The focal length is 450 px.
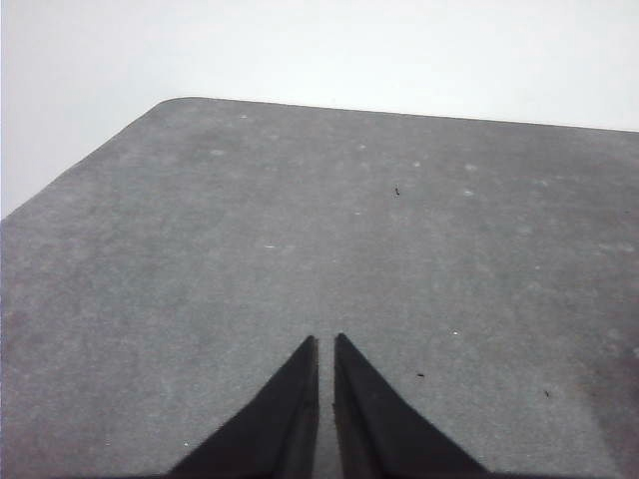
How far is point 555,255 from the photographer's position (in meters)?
0.388

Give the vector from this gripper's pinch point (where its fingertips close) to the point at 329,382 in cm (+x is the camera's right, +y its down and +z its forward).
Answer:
(0.1, 5.3, 13.8)

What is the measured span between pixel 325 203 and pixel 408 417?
1.214ft

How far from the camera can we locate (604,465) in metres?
0.227

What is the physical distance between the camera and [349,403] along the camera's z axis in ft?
0.296

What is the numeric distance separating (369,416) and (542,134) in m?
0.676

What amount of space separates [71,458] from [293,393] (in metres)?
0.184

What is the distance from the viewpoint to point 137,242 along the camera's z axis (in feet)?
1.201

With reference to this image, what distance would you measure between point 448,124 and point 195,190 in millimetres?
402

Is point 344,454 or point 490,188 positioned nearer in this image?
point 344,454

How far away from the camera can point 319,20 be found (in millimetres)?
637

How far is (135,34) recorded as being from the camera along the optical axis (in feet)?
2.156

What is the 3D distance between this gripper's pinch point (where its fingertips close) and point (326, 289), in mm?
208

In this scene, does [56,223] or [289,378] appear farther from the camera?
[56,223]

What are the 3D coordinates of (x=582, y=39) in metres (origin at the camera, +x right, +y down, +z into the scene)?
(0.355, -0.280, 0.633)

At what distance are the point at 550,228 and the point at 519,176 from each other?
0.116 m

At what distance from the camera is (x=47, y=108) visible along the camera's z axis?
0.718 m

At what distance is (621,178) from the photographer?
21.26 inches

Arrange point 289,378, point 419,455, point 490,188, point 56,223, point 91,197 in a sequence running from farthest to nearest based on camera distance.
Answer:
point 490,188, point 91,197, point 56,223, point 289,378, point 419,455

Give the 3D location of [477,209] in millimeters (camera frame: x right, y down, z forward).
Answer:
(150, -31, 452)

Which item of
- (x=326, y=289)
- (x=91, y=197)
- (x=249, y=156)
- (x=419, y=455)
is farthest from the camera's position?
(x=249, y=156)

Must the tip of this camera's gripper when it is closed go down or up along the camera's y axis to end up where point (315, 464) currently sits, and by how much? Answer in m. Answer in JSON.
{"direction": "down", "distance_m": 0.079}

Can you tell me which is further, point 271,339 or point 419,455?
point 271,339

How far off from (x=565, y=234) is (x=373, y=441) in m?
0.408

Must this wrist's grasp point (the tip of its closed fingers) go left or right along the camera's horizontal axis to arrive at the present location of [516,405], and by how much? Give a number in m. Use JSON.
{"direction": "right", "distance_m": 0.105}

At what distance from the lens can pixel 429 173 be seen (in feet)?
1.702

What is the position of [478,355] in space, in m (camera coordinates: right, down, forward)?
(0.095, 0.073, 0.286)
